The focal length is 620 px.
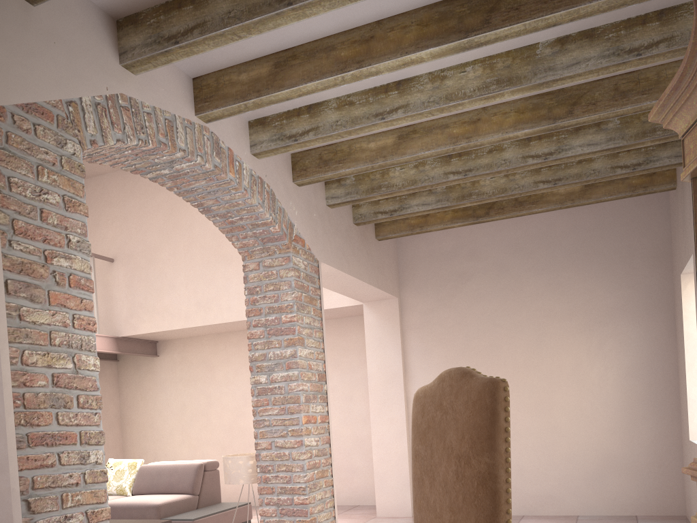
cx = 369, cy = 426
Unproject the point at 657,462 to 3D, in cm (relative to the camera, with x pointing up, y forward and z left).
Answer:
(-32, 554, -259)

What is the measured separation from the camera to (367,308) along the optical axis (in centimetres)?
640

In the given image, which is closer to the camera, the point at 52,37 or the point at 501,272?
the point at 52,37

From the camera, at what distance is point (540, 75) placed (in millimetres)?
3116

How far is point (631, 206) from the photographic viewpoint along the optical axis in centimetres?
552

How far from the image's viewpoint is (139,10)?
2.68 metres

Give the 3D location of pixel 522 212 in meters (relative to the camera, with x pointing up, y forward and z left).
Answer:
(1.82, 5.25, -1.30)

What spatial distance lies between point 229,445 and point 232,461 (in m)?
3.58

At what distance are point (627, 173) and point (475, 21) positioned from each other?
2284mm

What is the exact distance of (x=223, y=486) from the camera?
26.4 ft

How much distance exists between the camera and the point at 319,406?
445cm

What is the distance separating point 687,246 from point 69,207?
400 centimetres

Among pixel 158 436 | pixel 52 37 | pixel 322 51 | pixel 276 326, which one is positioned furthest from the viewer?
pixel 158 436

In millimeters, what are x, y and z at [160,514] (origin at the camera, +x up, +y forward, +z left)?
(-817, 5727, 1941)

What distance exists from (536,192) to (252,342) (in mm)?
2464

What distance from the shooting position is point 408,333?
6.33m

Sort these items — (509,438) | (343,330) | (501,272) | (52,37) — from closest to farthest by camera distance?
(509,438), (52,37), (501,272), (343,330)

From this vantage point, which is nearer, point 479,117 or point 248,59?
point 248,59

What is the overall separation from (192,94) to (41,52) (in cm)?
98

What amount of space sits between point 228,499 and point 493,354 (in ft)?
13.1

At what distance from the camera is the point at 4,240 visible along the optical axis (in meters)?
2.17

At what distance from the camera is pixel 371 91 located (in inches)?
136

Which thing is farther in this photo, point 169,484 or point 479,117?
point 169,484
